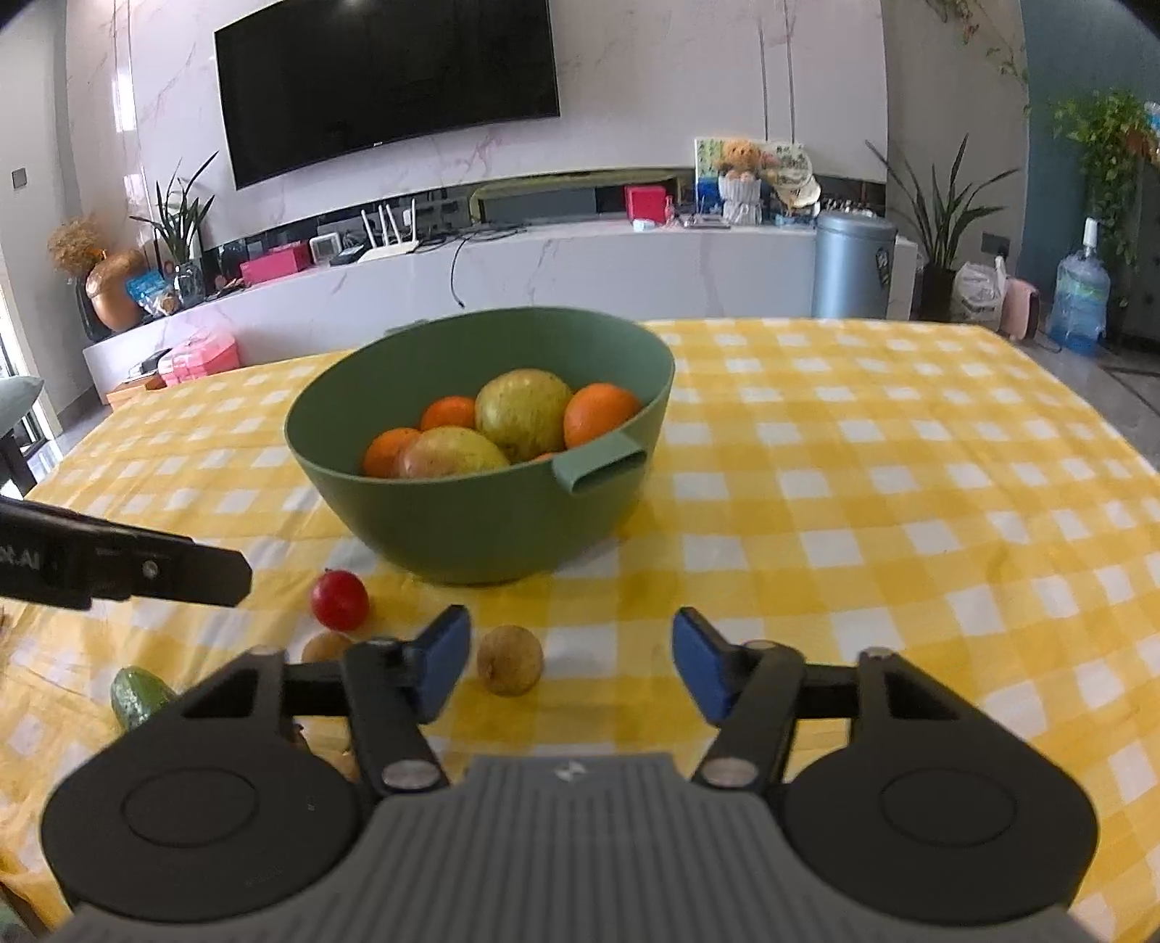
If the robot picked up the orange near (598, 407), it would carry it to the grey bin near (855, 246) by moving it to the right in the frame.
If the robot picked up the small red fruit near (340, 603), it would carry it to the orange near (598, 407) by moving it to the right in the frame.
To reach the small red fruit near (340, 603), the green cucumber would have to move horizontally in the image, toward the right.
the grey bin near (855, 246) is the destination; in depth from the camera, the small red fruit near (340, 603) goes farther
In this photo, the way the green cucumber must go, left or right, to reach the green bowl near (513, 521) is right.
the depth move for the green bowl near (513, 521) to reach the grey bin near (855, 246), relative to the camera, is farther
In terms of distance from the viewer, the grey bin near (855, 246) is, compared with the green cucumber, farther.
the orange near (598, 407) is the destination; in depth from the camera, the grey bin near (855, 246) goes closer
